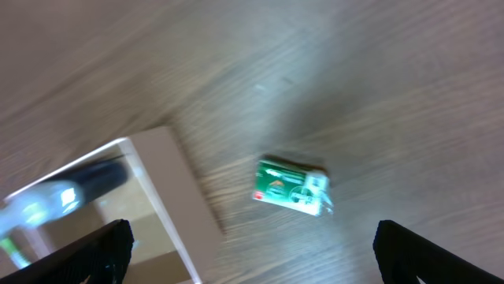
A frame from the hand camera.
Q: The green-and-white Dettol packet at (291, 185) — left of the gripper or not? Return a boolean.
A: false
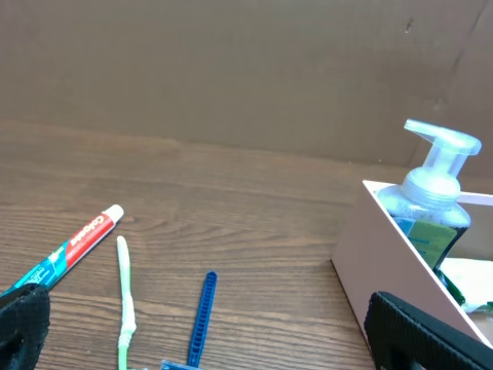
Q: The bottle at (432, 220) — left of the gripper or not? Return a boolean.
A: false
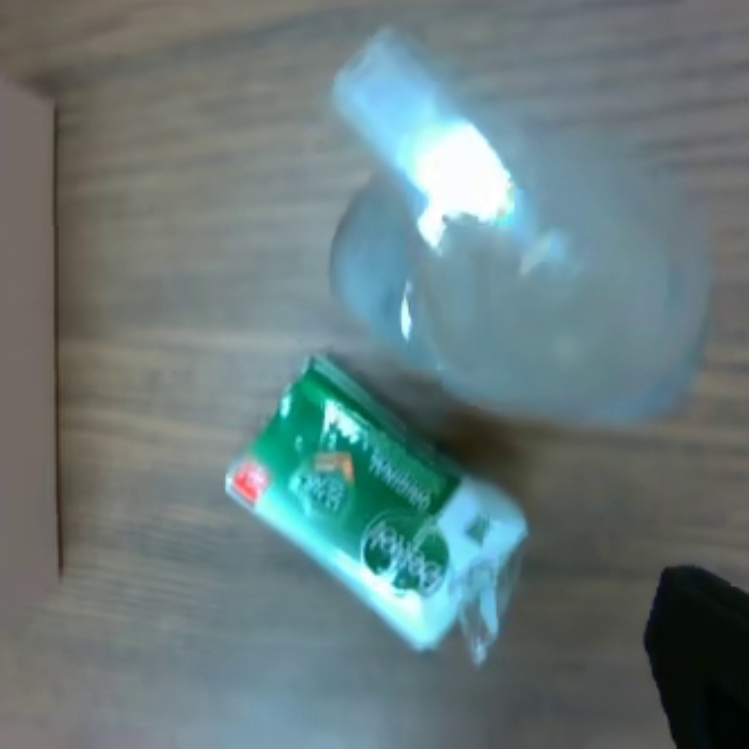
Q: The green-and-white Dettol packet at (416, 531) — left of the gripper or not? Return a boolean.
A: false
